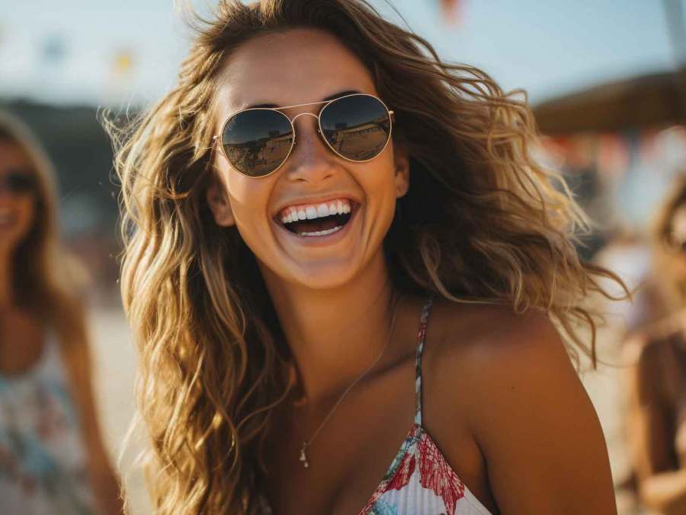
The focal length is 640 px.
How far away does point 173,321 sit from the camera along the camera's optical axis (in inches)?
87.3

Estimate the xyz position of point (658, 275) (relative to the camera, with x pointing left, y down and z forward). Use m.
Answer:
(-1.78, 0.10, 3.72)

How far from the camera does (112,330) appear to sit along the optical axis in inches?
722

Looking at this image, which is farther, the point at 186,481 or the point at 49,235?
the point at 49,235

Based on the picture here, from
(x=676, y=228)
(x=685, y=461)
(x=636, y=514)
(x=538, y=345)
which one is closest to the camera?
(x=538, y=345)

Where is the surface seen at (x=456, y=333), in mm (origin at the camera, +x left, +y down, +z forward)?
(-306, 205, 1759)

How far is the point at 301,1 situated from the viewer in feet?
6.74

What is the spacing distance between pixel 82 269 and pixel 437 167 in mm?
2410

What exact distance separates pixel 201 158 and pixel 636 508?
13.3 ft

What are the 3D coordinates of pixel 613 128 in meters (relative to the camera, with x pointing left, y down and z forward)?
(-3.06, -1.46, 7.45)

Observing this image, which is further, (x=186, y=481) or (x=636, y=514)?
(x=636, y=514)

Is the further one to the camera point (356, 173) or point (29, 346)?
point (29, 346)

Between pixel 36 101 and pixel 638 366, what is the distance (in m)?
62.5

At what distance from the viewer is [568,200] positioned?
92.9 inches

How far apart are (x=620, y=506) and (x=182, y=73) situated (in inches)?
171

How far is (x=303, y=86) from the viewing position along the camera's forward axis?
1869 millimetres

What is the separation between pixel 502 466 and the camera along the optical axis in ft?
5.19

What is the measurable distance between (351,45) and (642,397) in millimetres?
2144

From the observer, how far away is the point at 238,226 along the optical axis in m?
2.02

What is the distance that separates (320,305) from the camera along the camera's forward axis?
2098 mm

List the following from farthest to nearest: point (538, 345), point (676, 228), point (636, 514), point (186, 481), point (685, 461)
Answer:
1. point (636, 514)
2. point (676, 228)
3. point (685, 461)
4. point (186, 481)
5. point (538, 345)

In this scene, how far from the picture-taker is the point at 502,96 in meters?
2.17

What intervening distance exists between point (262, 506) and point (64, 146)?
177ft
